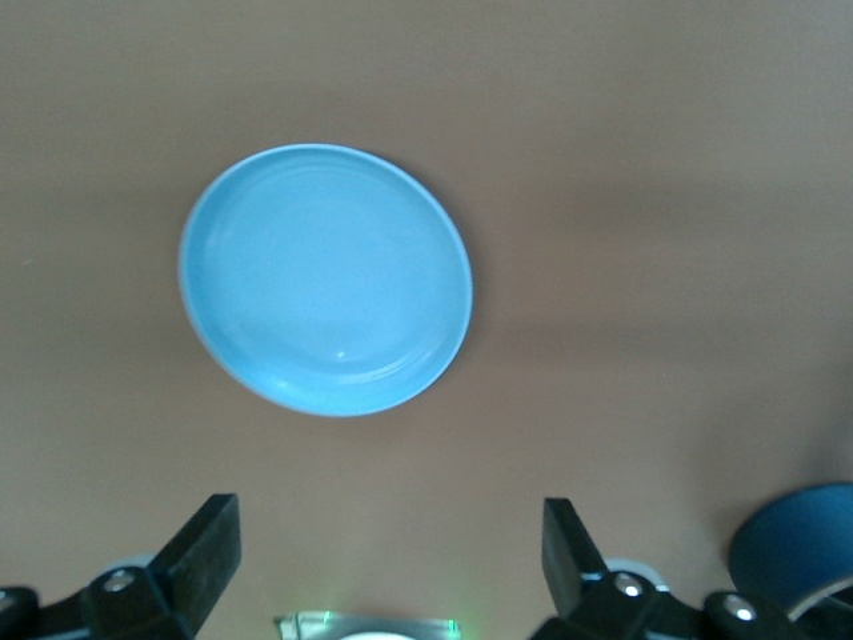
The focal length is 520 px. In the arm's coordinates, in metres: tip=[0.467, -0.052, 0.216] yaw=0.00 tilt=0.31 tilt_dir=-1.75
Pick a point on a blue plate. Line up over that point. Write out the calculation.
Blue plate: at (327, 272)
Spot straight below the gripper: (428, 281)
Offset right in the image ≈ -0.071 m
Offset up in the image ≈ 0.005 m
Image right, in the arm's axes = (cos(yaw), sin(yaw)) = (cos(0.00), sin(0.00)) = (1.000, 0.000)
Image up, in the arm's axes = (-sin(yaw), cos(yaw)) = (0.000, 1.000)
Move = offset right × image right + offset up × image up = -0.071 × (1.000, 0.000) + 0.005 × (0.000, 1.000) = (-0.071, 0.005) m
New position = tip + move = (0.467, -0.052) + (-0.071, 0.005) = (0.396, -0.047) m
Length of the move = √((-0.071)² + 0.005²) = 0.071 m
Already lined up (within 0.02 m)? 0.071 ≥ 0.02, so no
